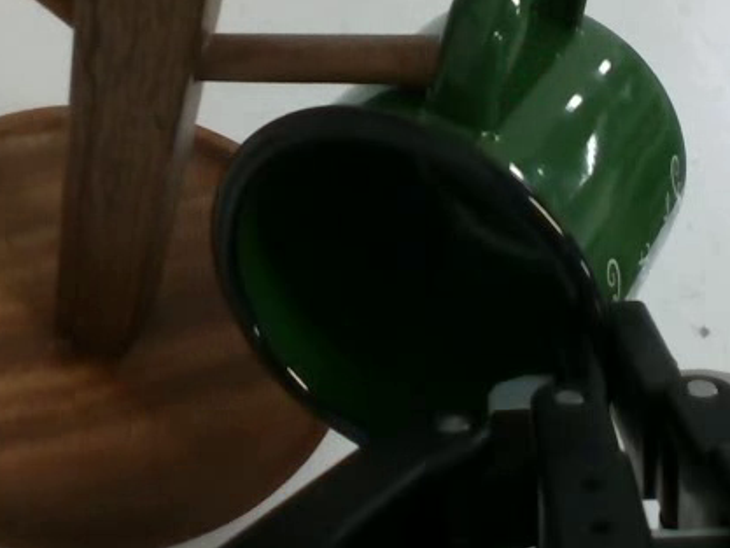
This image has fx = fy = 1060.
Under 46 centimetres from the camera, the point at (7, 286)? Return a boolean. true
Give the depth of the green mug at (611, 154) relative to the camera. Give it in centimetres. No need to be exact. approximately 20 centimetres
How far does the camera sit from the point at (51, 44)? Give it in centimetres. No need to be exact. approximately 37 centimetres
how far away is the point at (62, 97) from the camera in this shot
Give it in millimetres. approximately 360 millimetres
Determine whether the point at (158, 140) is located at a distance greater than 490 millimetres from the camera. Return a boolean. false
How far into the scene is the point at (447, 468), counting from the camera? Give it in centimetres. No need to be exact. approximately 14 centimetres
